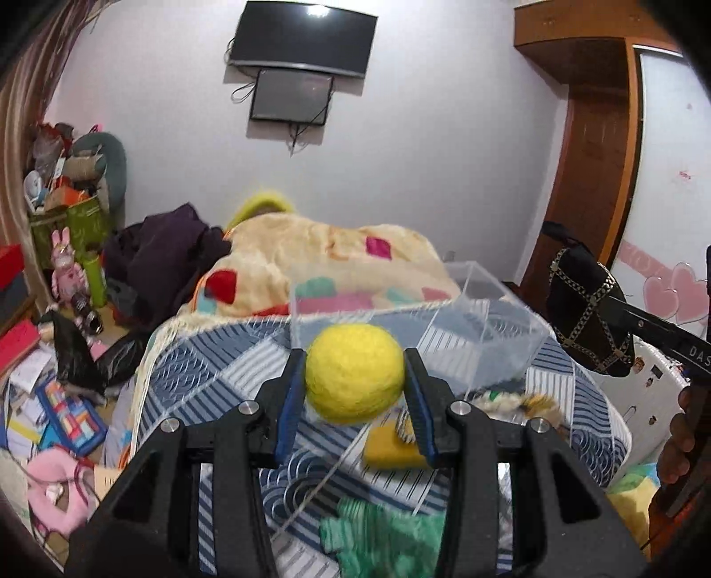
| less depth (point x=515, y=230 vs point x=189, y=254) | point x=189, y=254 |
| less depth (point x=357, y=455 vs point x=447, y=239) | point x=357, y=455 |
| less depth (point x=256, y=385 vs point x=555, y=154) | point x=256, y=385 |
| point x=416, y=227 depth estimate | 1.7 m |
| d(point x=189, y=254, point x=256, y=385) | 0.5 m |
